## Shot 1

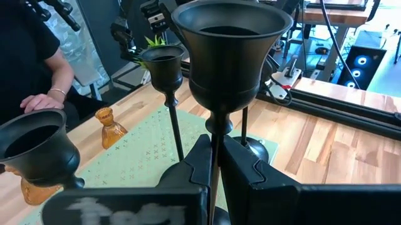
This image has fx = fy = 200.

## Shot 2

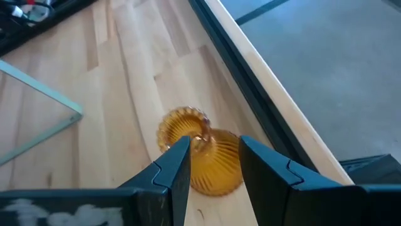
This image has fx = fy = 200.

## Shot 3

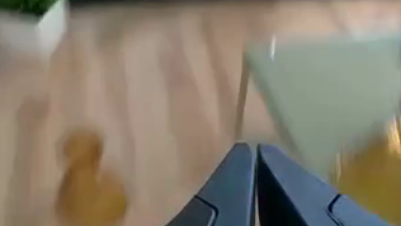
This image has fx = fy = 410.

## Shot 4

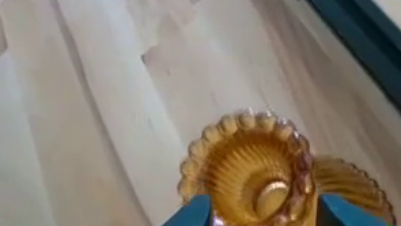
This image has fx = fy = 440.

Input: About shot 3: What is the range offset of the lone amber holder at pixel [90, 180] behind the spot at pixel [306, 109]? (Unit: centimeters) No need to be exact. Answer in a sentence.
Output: Compared with the spot at pixel [306, 109], the lone amber holder at pixel [90, 180] is farther from the lens by 6 centimetres.
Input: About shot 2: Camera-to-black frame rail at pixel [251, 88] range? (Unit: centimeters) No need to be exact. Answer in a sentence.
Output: The distance from the camera to the black frame rail at pixel [251, 88] is 23 centimetres.
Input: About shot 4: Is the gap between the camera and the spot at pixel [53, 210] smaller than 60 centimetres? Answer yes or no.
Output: Yes.
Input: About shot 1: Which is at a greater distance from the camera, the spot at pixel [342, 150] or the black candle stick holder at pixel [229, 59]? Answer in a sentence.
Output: Ranking the spot at pixel [342, 150] and the black candle stick holder at pixel [229, 59] by depth, the farther comes out as the spot at pixel [342, 150].
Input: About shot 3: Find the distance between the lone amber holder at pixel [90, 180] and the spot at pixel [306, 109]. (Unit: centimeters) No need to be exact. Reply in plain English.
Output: Straight-line distance, the lone amber holder at pixel [90, 180] to the spot at pixel [306, 109]: 20 centimetres.
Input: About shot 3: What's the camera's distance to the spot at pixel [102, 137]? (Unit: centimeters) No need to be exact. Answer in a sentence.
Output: The distance from the camera to the spot at pixel [102, 137] is 46 centimetres.
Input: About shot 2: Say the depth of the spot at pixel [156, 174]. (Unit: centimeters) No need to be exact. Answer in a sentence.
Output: The camera's distance to the spot at pixel [156, 174] comes out to 7 centimetres.
